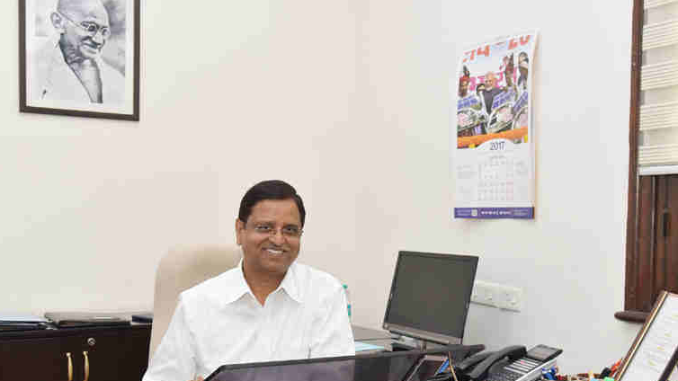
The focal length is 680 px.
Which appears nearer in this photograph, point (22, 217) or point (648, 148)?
point (648, 148)

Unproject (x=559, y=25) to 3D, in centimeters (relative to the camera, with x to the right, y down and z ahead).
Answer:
(76, -57, 237)

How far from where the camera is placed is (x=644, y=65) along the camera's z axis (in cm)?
210

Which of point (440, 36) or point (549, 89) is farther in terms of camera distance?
point (440, 36)

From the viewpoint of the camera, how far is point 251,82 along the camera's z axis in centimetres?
319

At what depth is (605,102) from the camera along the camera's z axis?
2210 mm

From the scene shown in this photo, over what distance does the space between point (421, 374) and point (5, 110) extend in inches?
84.9

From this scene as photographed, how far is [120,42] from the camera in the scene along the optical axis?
9.49 feet

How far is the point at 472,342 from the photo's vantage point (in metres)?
2.67

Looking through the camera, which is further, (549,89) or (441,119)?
(441,119)

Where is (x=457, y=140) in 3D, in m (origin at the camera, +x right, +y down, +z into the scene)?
(0.47, -0.20, 2.74)

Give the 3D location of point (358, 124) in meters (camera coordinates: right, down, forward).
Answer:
(0.10, -0.33, 3.40)

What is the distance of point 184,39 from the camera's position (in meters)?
3.04

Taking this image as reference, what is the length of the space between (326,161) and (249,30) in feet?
2.38

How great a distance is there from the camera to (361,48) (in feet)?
11.2

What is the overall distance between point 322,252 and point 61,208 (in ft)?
3.98

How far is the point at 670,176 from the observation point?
6.71 feet

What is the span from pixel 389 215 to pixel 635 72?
1348mm

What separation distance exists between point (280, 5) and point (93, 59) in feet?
3.05

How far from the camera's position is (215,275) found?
225 cm

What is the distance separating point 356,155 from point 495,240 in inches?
40.6
